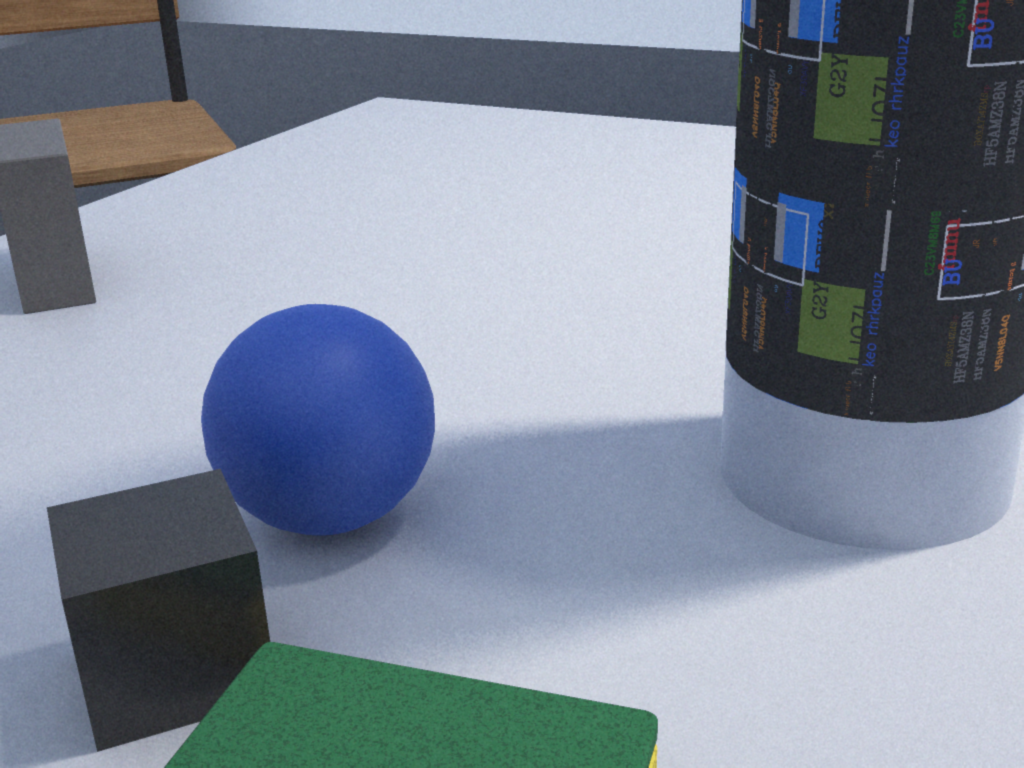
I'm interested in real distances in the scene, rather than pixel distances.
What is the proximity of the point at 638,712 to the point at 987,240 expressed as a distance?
150 millimetres

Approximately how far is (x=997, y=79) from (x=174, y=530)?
0.219 meters

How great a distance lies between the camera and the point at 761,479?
0.349m

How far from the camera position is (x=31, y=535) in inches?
14.09

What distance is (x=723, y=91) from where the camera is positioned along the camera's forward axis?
419.9 centimetres

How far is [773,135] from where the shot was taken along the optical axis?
1.013 feet

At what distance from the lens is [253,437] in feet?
1.038

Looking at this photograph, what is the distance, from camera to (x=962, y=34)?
0.276 metres

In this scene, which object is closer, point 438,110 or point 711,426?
point 711,426

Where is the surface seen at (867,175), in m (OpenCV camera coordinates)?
(0.087, -0.051, 0.294)

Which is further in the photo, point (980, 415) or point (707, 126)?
point (707, 126)

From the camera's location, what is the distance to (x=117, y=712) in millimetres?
271

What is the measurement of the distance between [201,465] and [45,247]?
17.7cm

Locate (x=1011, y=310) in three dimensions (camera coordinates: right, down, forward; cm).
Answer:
(13.0, -1.9, 31.2)

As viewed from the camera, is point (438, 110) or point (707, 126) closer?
point (707, 126)

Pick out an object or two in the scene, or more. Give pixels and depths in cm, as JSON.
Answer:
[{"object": "ball", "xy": [318, 419], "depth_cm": 31.4}]

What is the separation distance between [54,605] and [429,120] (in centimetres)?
56.7

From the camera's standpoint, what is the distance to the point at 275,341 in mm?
323
